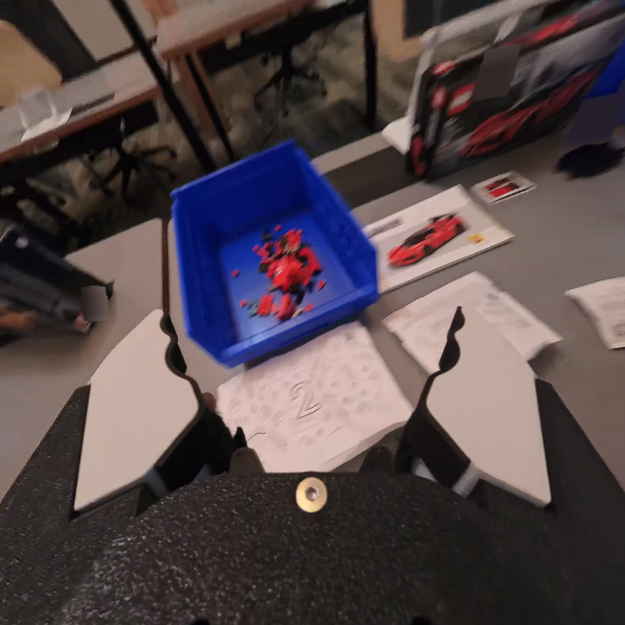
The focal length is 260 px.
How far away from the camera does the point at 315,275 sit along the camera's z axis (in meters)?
0.400

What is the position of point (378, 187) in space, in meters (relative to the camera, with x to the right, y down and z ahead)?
(0.121, -0.229, 0.478)

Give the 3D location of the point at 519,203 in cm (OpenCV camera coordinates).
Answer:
(30.9, -16.3, 39.2)

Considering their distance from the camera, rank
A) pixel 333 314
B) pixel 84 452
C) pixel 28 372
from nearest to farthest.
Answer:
pixel 84 452
pixel 333 314
pixel 28 372

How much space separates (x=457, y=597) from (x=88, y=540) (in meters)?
0.062

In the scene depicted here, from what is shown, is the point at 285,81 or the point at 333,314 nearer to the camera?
the point at 333,314

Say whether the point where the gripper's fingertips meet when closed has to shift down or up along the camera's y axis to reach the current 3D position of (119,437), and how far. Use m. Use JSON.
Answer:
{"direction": "down", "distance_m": 0.039}

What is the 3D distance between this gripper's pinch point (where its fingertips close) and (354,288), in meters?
0.238

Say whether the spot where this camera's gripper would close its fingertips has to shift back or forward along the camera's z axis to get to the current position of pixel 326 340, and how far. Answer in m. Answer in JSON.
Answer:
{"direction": "forward", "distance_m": 0.180}

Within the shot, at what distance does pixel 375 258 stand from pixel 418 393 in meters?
0.154

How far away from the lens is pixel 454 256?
0.361 meters

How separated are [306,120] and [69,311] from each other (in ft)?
7.760

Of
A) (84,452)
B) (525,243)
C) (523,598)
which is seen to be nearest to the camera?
(523,598)

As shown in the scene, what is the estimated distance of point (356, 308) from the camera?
0.322 meters

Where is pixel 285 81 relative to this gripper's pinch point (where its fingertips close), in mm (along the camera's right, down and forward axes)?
(-228, -1972, 2108)

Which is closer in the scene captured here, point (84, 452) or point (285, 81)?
point (84, 452)

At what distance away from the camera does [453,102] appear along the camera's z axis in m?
0.350

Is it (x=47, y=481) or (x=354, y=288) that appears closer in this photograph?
(x=47, y=481)

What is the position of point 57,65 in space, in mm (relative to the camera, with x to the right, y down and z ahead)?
(-1666, -1615, 1715)

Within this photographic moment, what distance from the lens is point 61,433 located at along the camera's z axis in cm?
6.5

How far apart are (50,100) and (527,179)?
6.014 ft

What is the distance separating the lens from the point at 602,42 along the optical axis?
0.348 meters

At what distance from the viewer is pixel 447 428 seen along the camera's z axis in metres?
0.065

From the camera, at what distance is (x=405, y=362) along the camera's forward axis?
0.309 meters

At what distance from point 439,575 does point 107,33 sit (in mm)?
6665

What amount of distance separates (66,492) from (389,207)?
483mm

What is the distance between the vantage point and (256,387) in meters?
0.319
